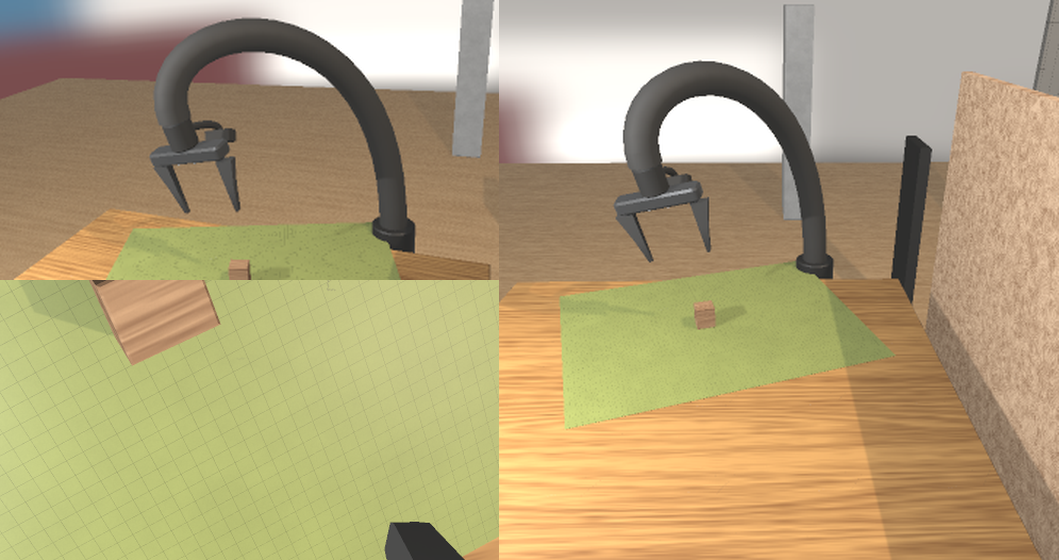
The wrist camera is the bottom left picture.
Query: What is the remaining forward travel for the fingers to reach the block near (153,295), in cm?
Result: 11.7 centimeters along the approach axis.
